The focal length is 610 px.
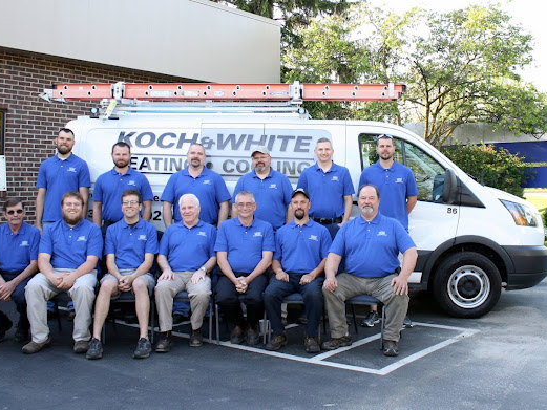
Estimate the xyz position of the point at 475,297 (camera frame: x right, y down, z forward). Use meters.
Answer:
(2.24, 1.03, 6.87)

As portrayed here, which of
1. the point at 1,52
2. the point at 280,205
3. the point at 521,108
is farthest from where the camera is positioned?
the point at 521,108

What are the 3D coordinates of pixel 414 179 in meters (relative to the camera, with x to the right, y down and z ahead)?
(1.46, -0.26, 6.38)

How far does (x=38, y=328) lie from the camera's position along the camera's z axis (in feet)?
17.7

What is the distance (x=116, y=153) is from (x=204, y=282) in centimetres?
172

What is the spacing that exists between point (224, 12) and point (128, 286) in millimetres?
8237

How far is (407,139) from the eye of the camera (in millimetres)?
6767

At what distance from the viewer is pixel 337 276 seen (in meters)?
5.79

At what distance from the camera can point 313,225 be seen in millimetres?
5870

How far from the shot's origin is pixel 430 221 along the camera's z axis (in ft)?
21.9

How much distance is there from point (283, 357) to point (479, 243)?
2.73 metres

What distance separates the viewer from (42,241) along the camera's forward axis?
5.67 metres

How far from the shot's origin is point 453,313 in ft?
22.5

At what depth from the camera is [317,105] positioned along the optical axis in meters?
18.8

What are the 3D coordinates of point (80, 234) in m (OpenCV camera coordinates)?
(-1.82, 0.28, 5.72)

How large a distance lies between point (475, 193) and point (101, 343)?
420 cm

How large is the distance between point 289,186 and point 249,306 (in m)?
1.36

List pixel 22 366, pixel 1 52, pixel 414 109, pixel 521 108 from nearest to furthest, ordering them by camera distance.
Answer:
pixel 22 366, pixel 1 52, pixel 521 108, pixel 414 109

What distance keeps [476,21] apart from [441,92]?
2.28m

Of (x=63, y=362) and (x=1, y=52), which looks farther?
(x=1, y=52)

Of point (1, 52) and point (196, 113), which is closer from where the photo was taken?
point (196, 113)

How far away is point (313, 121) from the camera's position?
266 inches
